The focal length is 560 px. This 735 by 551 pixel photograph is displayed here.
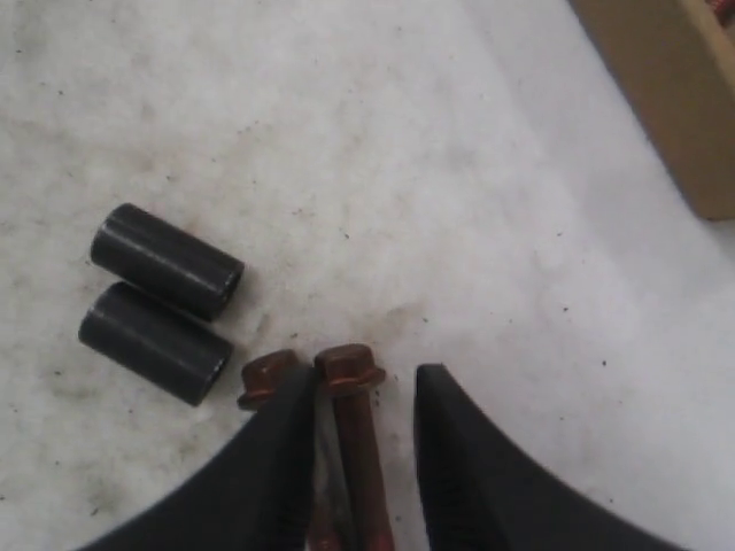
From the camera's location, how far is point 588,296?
0.542 ft

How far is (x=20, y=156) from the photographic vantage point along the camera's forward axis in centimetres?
15.2

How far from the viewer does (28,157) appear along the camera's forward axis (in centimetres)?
15.3

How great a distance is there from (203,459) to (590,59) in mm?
159

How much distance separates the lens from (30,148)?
15.3 cm

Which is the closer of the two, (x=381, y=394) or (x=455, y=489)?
(x=455, y=489)

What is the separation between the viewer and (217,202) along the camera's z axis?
0.514ft

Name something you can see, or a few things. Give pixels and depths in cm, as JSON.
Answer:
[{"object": "bolts", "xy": [357, 428], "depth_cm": 14.6}]

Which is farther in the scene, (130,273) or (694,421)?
(694,421)

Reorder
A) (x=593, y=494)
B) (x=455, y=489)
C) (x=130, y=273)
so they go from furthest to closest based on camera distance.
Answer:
(x=593, y=494), (x=130, y=273), (x=455, y=489)

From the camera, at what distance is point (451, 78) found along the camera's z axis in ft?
0.543

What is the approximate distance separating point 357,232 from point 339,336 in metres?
0.030

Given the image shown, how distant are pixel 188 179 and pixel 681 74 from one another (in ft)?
0.434

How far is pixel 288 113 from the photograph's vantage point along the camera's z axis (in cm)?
16.0

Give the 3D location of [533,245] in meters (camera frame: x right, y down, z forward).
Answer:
(0.048, -0.001, 0.165)

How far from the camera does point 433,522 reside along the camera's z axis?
0.334ft

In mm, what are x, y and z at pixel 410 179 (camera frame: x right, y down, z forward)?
(12, -20, 162)

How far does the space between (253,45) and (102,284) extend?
7.8 centimetres
